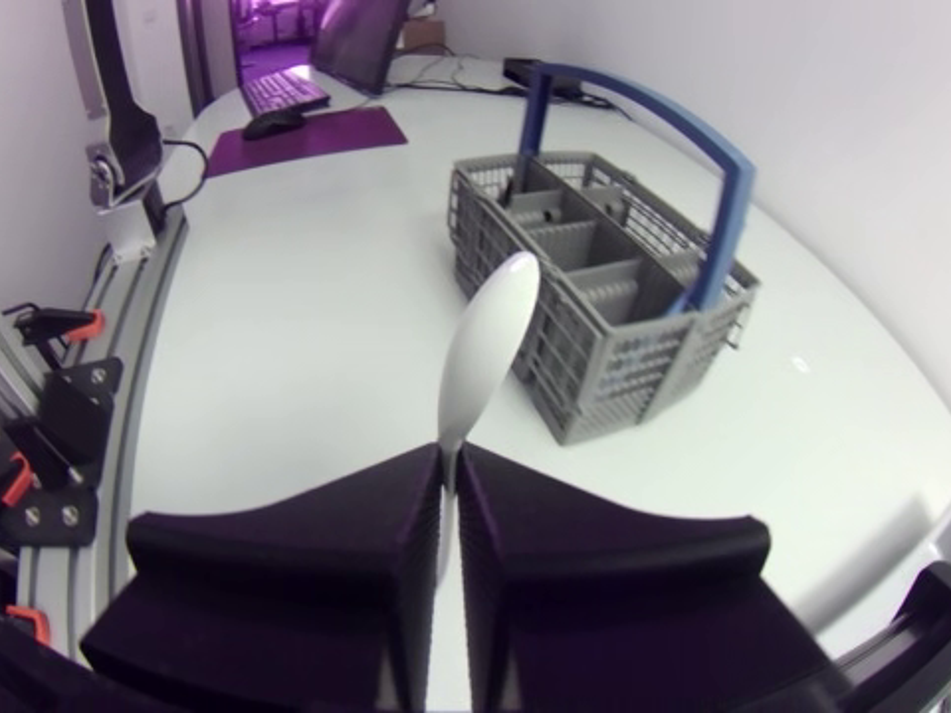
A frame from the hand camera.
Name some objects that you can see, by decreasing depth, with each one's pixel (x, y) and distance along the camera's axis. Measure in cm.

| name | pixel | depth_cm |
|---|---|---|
| cardboard box | [422, 32] | 194.7 |
| purple mouse pad | [337, 131] | 74.7 |
| black computer mouse | [266, 125] | 72.4 |
| gray cutlery basket | [603, 351] | 22.7 |

